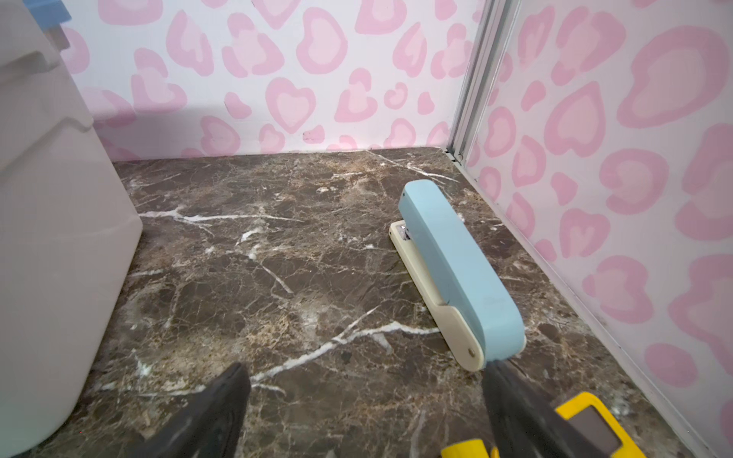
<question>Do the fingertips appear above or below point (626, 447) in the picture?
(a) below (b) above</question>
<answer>b</answer>
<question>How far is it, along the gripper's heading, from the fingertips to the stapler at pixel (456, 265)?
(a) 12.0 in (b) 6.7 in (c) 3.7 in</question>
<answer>c</answer>
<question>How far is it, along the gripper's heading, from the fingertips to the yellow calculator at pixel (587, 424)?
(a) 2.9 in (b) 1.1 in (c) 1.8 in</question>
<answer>b</answer>
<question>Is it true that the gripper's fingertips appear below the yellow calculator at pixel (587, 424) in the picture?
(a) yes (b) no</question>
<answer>b</answer>
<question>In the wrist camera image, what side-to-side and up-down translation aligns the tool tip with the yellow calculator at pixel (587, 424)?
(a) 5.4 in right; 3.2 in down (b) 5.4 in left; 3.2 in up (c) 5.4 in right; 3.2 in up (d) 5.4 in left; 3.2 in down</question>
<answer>a</answer>
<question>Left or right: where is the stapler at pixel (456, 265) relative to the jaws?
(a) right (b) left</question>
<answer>a</answer>
